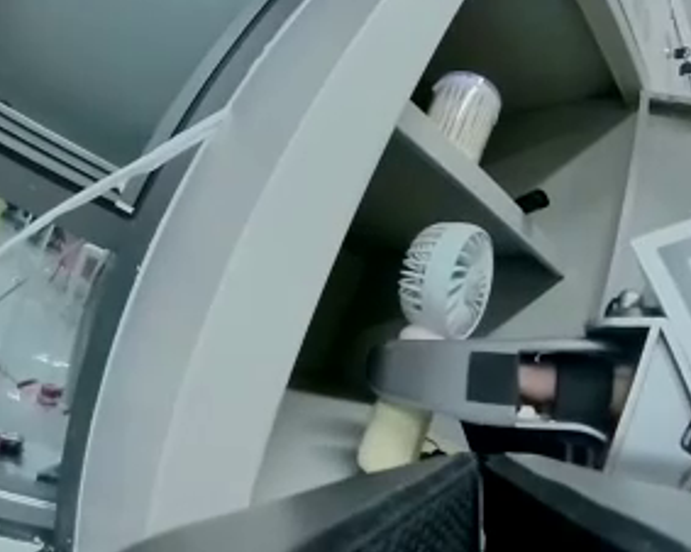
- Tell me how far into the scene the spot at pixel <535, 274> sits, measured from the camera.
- ~0.347 meters
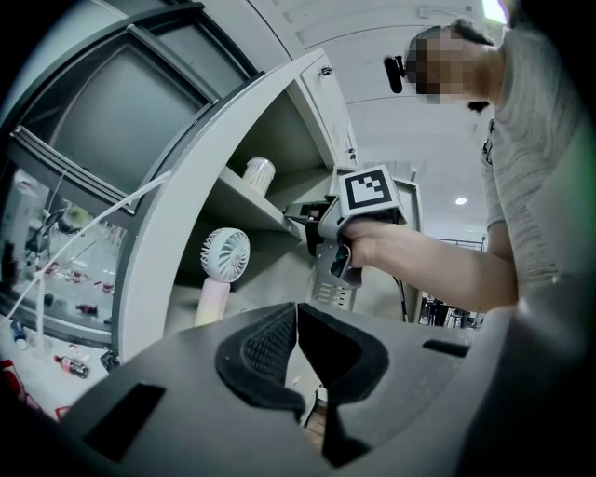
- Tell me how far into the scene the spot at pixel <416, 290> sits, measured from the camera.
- ~0.247 meters
